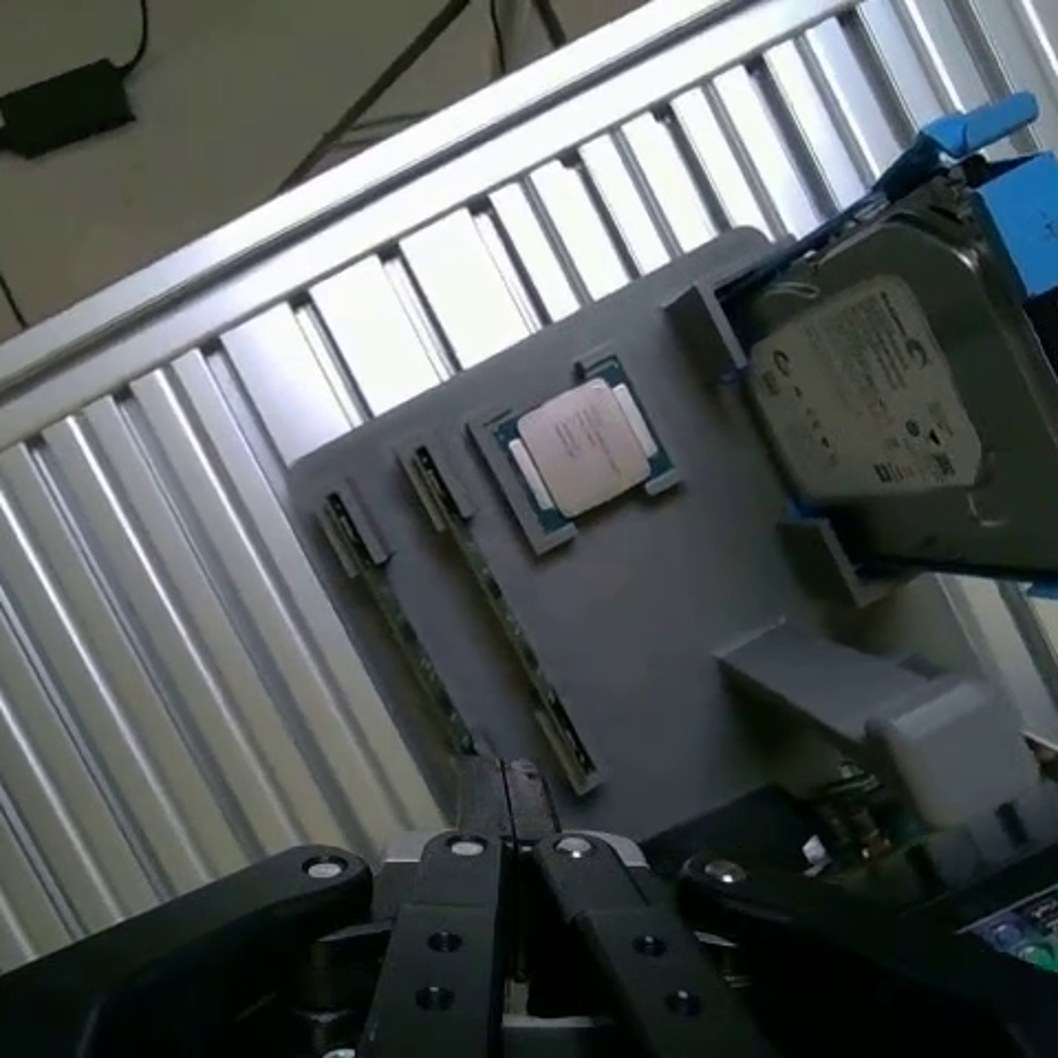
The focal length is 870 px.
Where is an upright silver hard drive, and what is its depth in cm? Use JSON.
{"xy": [931, 400], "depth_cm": 22.2}
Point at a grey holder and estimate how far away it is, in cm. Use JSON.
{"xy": [677, 618], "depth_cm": 33.7}
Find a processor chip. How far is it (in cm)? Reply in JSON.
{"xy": [587, 452], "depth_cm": 32.0}
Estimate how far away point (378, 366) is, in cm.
34.1
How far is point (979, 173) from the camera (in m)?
0.182
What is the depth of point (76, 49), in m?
1.197
